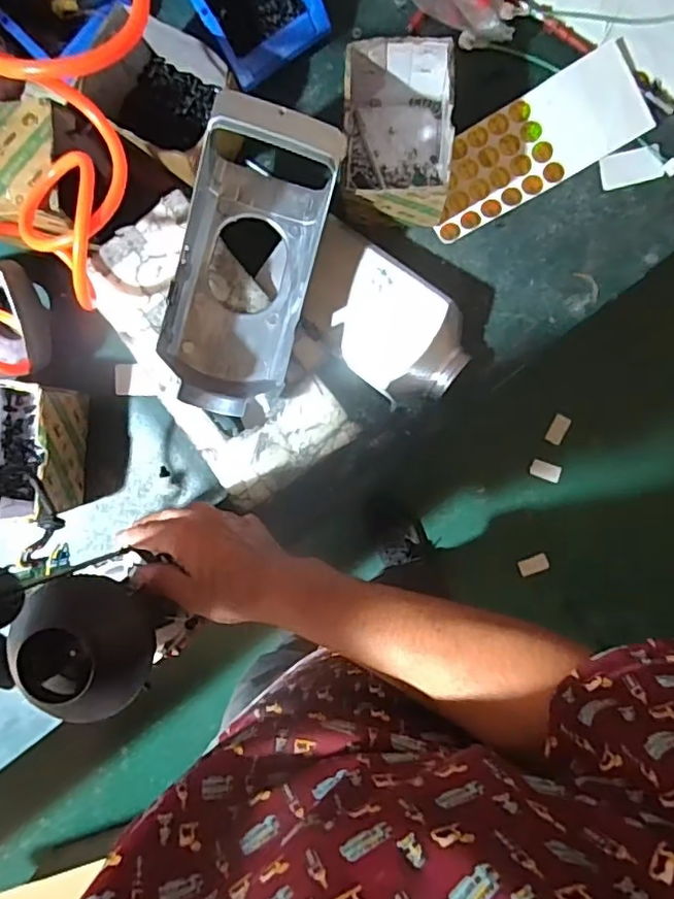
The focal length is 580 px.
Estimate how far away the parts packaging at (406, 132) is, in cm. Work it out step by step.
Edges: (402, 38), (402, 224)
Real size ≈ 18.7 cm
Size in the image = 224 - 38 = 186 px
Depth = focal length * real size / size in the image = 580 * 18.7 / 186 = 58.3 cm
